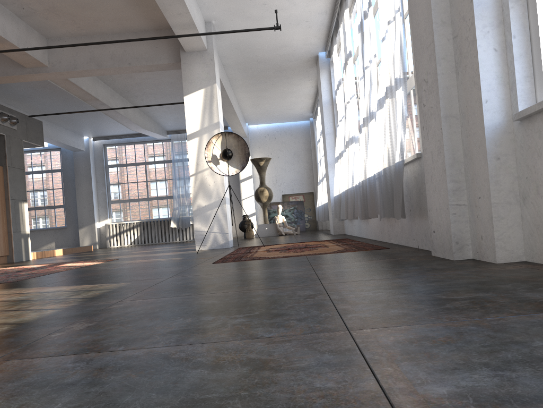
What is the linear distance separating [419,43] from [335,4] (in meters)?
5.00

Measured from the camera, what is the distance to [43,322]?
6.78 feet

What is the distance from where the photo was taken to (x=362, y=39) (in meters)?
6.22

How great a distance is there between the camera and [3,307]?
8.80 ft

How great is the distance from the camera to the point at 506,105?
2822 millimetres

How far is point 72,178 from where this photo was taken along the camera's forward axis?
17.0m

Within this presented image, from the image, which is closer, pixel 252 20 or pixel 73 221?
pixel 252 20

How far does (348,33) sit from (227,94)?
4.38 m

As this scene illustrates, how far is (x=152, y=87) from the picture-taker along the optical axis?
11.7 m

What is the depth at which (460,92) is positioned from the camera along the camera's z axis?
3151 mm

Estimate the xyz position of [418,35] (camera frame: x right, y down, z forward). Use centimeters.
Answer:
(95, -134, 353)

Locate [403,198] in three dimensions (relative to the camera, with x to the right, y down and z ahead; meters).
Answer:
(1.07, -0.15, 4.48)

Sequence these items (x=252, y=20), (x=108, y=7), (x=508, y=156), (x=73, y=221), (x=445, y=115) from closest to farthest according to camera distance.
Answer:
(x=508, y=156) → (x=445, y=115) → (x=108, y=7) → (x=252, y=20) → (x=73, y=221)

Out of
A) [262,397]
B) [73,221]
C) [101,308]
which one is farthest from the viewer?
[73,221]

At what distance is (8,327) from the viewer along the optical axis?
2.02 meters

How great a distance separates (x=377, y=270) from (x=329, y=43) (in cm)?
741

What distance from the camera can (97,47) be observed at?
27.5 ft

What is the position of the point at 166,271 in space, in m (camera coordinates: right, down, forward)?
(-1.15, 0.52, 4.30)

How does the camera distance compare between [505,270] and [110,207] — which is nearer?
[505,270]

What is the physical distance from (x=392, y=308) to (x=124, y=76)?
10448 mm

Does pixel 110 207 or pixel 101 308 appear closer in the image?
pixel 101 308

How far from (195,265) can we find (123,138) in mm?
13501

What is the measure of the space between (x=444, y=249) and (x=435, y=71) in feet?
4.07
